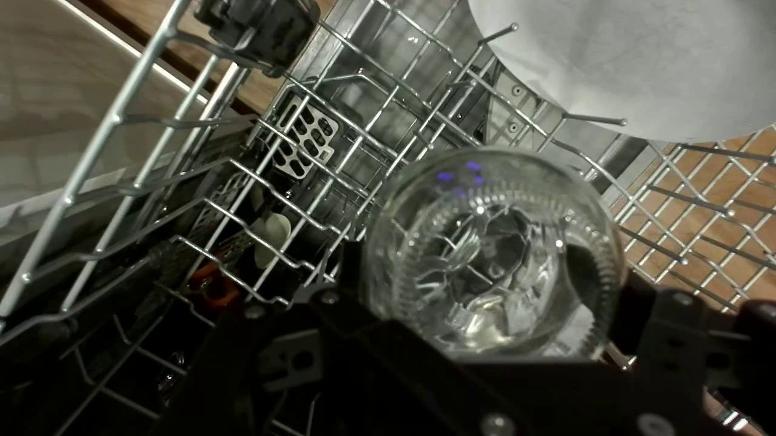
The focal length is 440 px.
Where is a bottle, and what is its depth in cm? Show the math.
Pixel: (491, 242)
Edges: (363, 248), (623, 257)
Span in the image = √((623 - 363)² + (257 - 248)²) = 260 px
Actual span ≈ 7.8 cm
Depth = focal length · actual span / span in the image = 440 · 7.8 / 260 = 13.2 cm
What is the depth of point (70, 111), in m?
0.42
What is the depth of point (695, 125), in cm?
28.8
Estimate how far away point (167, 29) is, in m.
0.17
